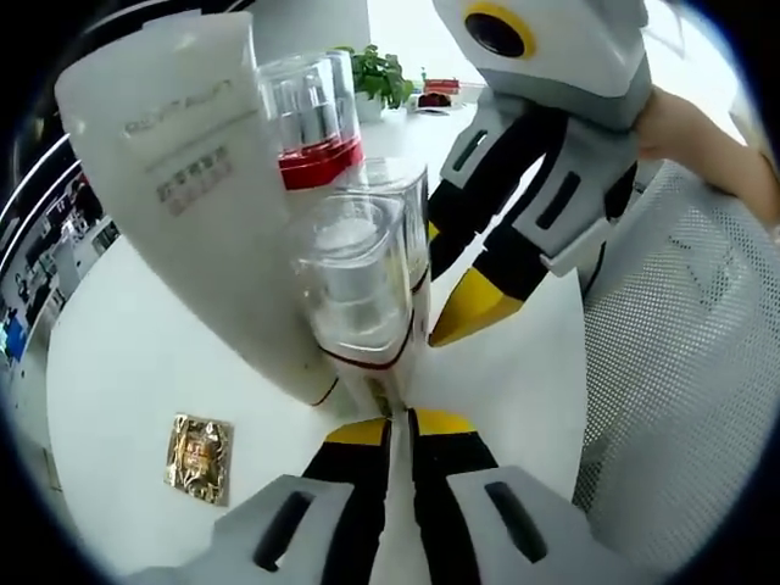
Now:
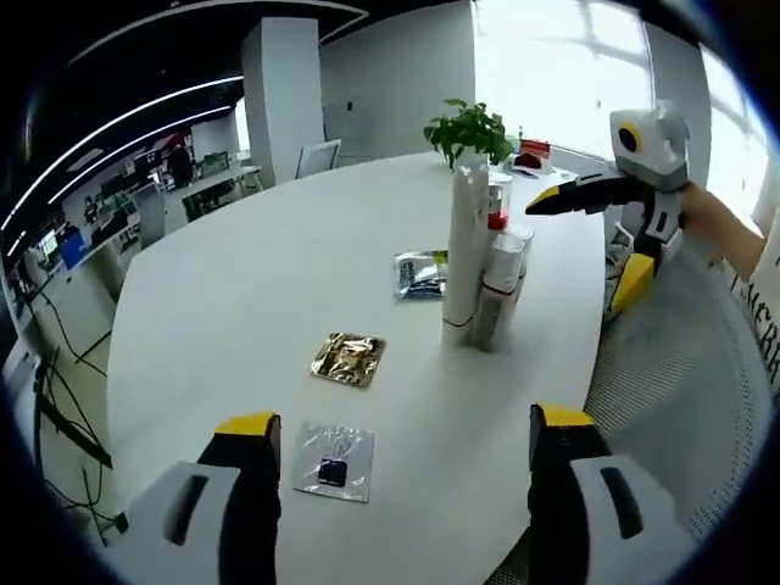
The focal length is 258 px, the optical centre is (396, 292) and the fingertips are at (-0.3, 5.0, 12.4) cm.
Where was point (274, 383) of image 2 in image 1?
[135, 510]
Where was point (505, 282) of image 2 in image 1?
[366, 338]
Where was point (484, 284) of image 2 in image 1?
[323, 348]
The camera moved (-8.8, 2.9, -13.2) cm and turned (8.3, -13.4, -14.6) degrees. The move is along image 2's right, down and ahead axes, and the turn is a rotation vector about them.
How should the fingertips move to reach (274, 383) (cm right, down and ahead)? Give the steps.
Same point in image 1: (135, 510)
Lens distortion: too large to triangulate
Depth by eye ~ 23.0 cm
Right of the camera ~ -12.3 cm
Down from the camera ~ 9.3 cm
Offset = (right, down, depth) - fingertips = (-12.3, 9.3, 23.0) - (-0.3, 5.0, 12.4) = (-12.0, 4.3, 10.6) cm
Between the fingers? no
